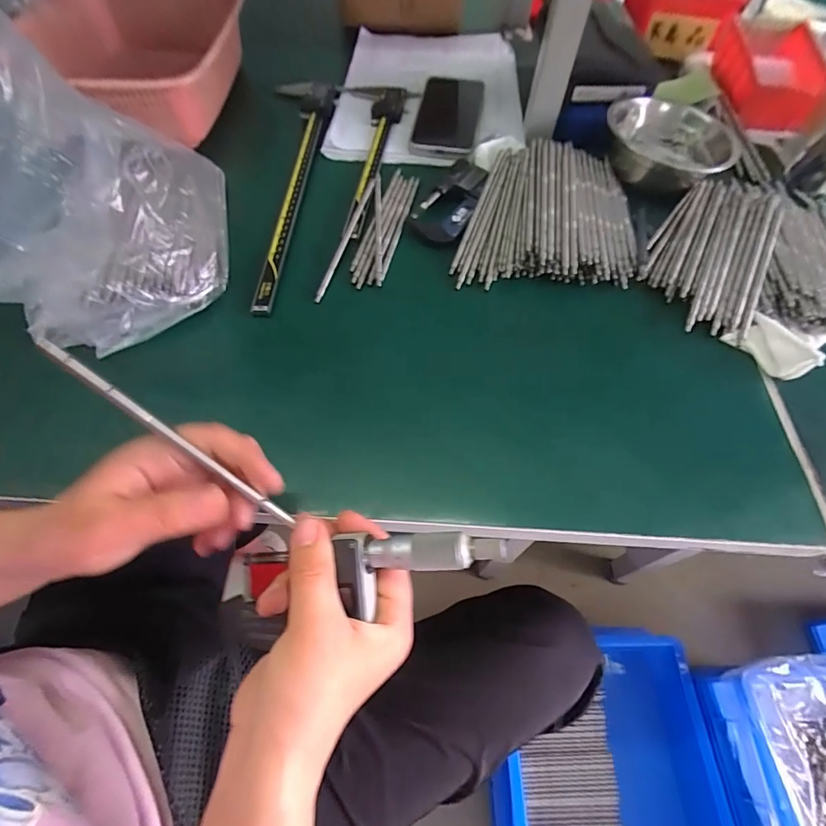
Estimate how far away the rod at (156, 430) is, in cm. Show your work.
Endpoints: (35, 337), (293, 527)
Real size ≈ 15.5 cm
Size in pixels = √((293 − 35)² + (527 − 337)²) = 320 px
Focal length ≈ 450 px
Distance from the camera = focal length × real size / size in pixels = 450 × 15.5 / 320 = 21.8 cm
